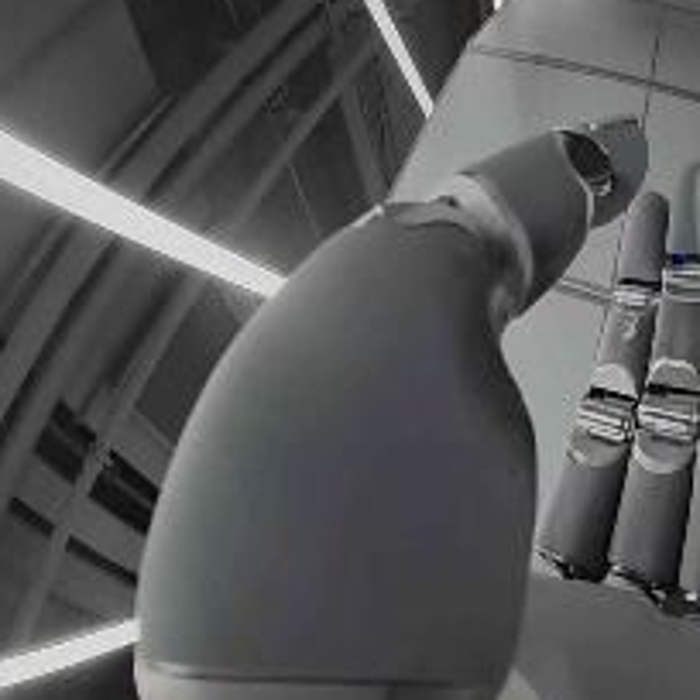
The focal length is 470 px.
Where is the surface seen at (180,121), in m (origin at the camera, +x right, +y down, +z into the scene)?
(-0.753, -0.732, 1.886)

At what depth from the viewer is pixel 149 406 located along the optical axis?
2427 millimetres

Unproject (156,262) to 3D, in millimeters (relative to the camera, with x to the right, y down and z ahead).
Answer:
(-866, -286, 2035)

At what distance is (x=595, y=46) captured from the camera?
1554 mm

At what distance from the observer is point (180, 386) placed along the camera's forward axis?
8.354 ft

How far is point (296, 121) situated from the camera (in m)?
2.45

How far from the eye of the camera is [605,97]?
1.40m

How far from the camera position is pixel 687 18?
4.550 feet

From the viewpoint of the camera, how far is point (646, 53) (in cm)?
141.6

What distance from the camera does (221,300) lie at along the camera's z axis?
8.622ft

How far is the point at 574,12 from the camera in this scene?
1709 mm

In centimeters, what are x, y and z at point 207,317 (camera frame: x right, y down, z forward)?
(-78.8, -13.2, 259.4)

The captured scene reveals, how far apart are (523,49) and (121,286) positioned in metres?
1.89
